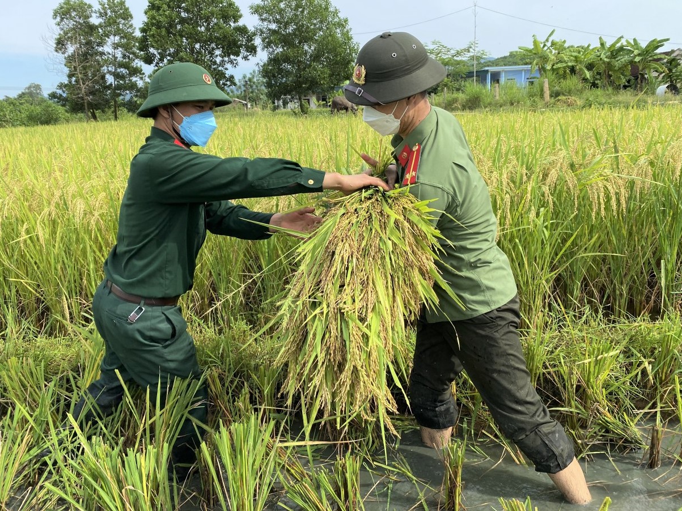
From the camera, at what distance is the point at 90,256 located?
8.78ft

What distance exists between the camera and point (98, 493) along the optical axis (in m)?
1.55

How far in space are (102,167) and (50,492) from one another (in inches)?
103

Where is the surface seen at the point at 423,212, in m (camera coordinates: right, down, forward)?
(0.26, -0.14, 1.51)

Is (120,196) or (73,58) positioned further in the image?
(73,58)

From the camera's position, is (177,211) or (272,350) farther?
(272,350)

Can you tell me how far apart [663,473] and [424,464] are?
90 cm

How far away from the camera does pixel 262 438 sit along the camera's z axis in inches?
64.3

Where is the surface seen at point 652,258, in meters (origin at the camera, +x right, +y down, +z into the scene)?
(1.69, 0.02, 2.57)

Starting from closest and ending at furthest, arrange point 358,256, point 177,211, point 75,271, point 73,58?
point 358,256 → point 177,211 → point 75,271 → point 73,58

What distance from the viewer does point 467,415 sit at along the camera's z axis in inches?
86.9

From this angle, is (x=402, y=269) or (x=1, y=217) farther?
(x=1, y=217)

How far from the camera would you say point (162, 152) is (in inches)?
65.7

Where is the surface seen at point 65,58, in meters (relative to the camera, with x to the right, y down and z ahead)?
(-16.65, -11.91, 28.94)

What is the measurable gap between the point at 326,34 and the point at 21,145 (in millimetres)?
23361

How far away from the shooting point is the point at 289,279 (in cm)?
270

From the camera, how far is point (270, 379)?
7.09ft

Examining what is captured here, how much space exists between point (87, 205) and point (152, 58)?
84.2ft

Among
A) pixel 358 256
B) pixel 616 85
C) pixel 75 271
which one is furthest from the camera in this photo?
pixel 616 85

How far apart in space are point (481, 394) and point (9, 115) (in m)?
38.5

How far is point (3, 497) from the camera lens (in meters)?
1.69

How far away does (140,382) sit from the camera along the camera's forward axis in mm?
1842

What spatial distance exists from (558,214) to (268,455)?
6.46 ft
